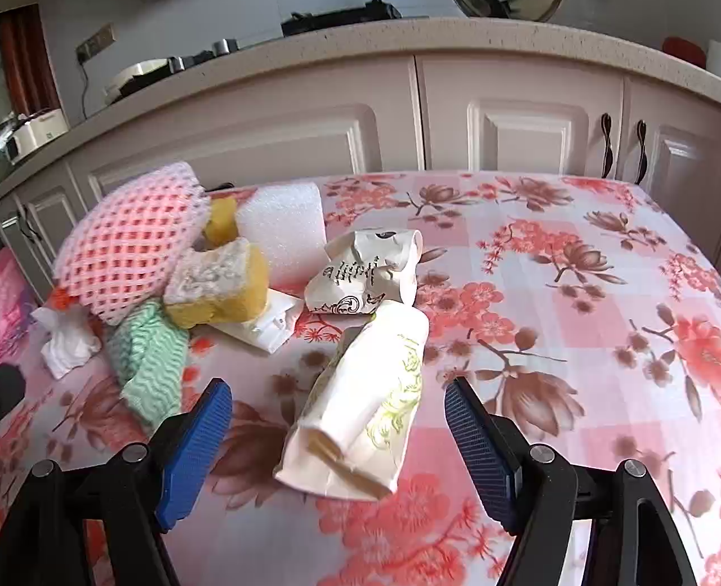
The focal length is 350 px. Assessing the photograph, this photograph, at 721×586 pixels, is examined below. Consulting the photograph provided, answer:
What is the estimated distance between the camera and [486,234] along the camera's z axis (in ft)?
0.97

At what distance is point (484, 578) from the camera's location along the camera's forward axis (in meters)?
0.10

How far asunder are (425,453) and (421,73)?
41.5 centimetres

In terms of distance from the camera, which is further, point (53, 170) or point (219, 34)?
point (219, 34)

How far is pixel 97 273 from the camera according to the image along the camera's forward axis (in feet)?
0.55

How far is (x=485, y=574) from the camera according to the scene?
10.2cm

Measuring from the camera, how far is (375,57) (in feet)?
1.19

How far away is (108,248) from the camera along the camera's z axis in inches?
6.65

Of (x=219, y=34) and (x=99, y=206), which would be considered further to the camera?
(x=219, y=34)

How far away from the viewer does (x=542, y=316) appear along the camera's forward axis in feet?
0.69

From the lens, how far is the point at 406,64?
364 millimetres

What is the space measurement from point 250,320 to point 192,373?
0.06m

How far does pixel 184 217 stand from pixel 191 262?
1.27 inches

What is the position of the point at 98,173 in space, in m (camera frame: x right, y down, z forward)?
(-0.541, -0.255, 0.543)

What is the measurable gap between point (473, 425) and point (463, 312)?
0.458 feet

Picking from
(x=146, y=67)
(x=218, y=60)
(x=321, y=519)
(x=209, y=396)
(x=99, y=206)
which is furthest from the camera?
(x=146, y=67)

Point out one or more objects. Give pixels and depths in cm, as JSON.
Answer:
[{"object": "desk", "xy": [618, 274], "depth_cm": 23.2}, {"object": "cream wrapper", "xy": [364, 409], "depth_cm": 13.2}]

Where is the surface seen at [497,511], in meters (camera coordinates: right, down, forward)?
(0.035, 0.054, 0.070)
